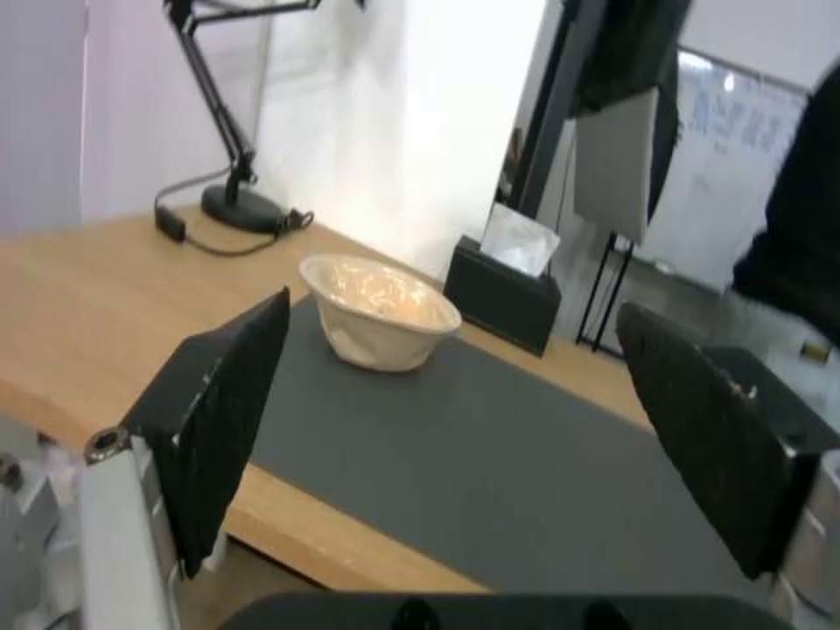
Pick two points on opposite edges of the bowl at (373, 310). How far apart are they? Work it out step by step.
True size ≈ 13.6 cm
Endpoints: (354, 363), (390, 267)
Size in pixels = √((390 − 354)² + (363 − 267)²) = 103 px
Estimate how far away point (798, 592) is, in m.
0.071
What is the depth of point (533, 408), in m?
0.596
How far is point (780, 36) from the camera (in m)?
2.316
